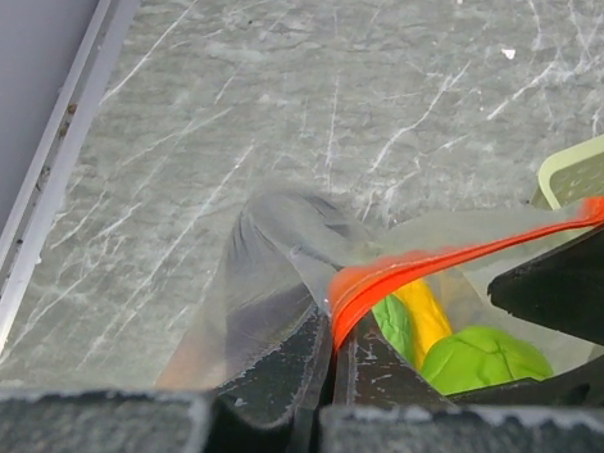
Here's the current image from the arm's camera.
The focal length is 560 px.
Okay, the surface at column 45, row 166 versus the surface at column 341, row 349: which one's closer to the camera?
the surface at column 341, row 349

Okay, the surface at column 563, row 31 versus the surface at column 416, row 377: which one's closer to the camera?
the surface at column 416, row 377

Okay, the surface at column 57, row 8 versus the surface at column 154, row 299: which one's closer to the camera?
the surface at column 154, row 299

